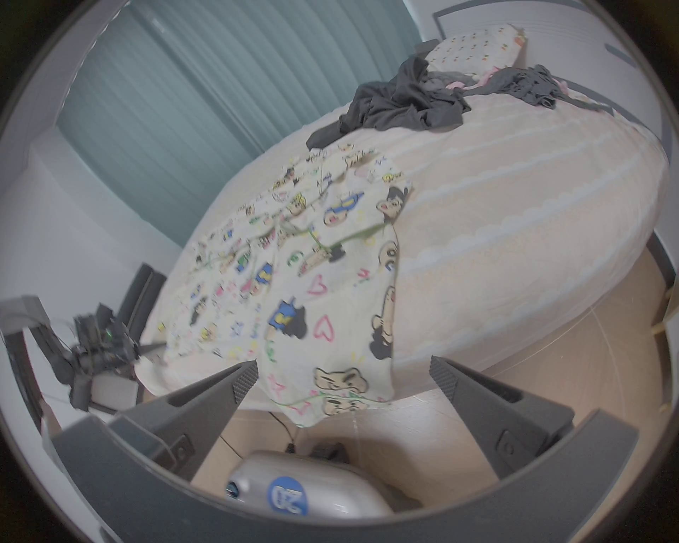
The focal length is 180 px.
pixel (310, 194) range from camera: 11.8 inches
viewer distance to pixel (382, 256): 6.5 inches
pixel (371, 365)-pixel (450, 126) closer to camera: pixel (371, 365)
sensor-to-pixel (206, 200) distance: 63.5 inches
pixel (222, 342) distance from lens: 8.3 inches
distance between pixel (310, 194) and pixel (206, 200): 78.7 inches
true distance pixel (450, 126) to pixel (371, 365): 15.8 inches
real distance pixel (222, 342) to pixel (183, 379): 6.2 inches
